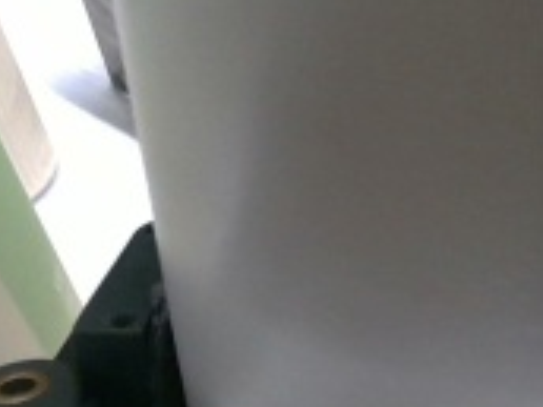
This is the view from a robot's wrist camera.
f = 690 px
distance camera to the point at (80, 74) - 15 inches
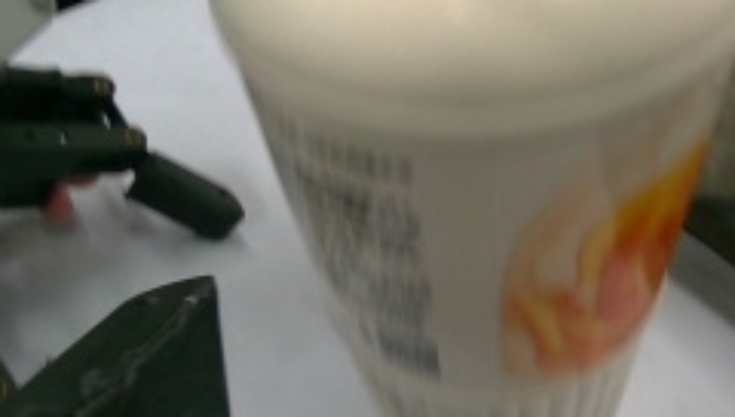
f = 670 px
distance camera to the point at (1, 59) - 7 inches
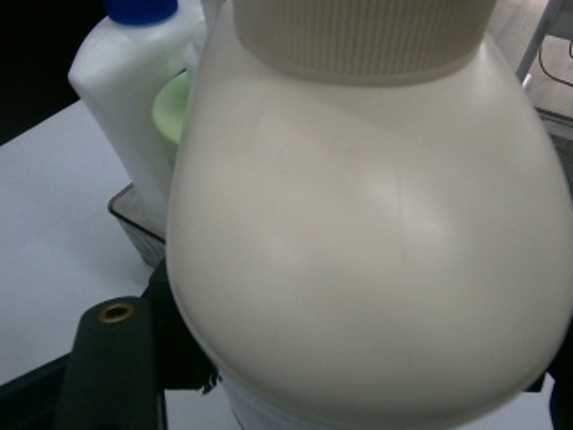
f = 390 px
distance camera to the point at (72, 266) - 14 inches
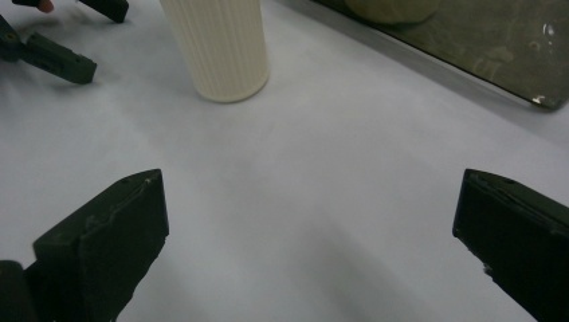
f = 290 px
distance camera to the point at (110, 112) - 8 inches
